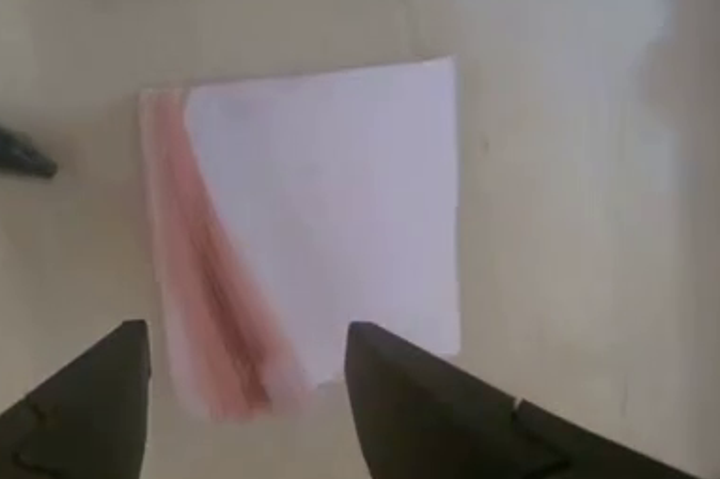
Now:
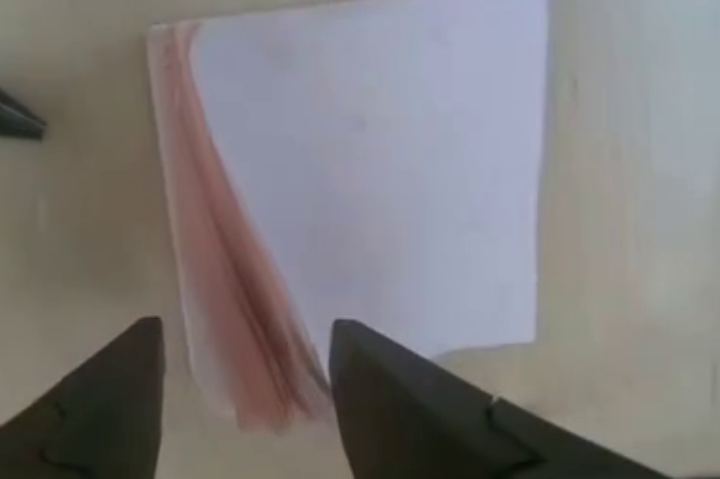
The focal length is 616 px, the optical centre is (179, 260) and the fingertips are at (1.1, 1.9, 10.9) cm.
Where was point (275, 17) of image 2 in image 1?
[246, 86]
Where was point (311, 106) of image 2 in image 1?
[275, 156]
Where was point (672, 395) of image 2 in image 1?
[583, 402]
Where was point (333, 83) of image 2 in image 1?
[293, 139]
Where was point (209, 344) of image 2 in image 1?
[185, 346]
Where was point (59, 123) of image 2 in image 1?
[66, 165]
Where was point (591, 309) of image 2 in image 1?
[507, 326]
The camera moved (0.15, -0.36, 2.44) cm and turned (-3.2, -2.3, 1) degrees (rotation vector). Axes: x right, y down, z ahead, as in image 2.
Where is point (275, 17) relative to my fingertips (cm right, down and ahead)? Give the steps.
Same point in image 1: (246, 86)
Lens distortion: small
With the camera's turn undone = (246, 86) rotated by (3.2, 2.3, -1) degrees = (269, 46)
Disparity in y = 46 - 17 = 29 px
Pixels from centre = 46 - 260 = -214 px
Depth = (focal length · move down - pixels from centre · move ahead) / disparity = (616 · (-0.36) - (-214) · 2.44) / 29 = (-221.76 - (-522.16)) / 29 = 300.4 / 29 = 10.4 cm
Right of the camera = (x - centre x) · depth / focal length = (275 - 179) · 10.4 / 616 = 1.6 cm
Down from the camera = (y - centre y) · depth / focal length = (17 - 260) · 10.4 / 616 = -4.1 cm
From the fingertips = (right, down, depth) - fingertips = (1.6, -4.1, 10.4) - (1.1, 1.9, 10.9) = (0.5, -6.0, -0.5) cm
Between the fingers? no
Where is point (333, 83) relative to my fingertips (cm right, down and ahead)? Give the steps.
Same point in image 1: (293, 139)
Lens distortion: small
With the camera's turn undone = (293, 139) rotated by (3.2, 2.3, -1) degrees = (318, 99)
Disparity in y = 99 - 83 = 16 px
Pixels from centre = 99 - 260 = -161 px
Depth = (focal length · move down - pixels from centre · move ahead) / disparity = (616 · (-0.36) - (-161) · 2.44) / 16 = (-221.76 - (-392.84)) / 16 = 171.08 / 16 = 10.7 cm
Right of the camera = (x - centre x) · depth / focal length = (333 - 179) · 10.7 / 616 = 2.7 cm
Down from the camera = (y - centre y) · depth / focal length = (83 - 260) · 10.7 / 616 = -3.1 cm
From the fingertips = (right, down, depth) - fingertips = (2.7, -3.1, 10.7) - (1.1, 1.9, 10.9) = (1.6, -5.0, -0.2) cm
Between the fingers? no
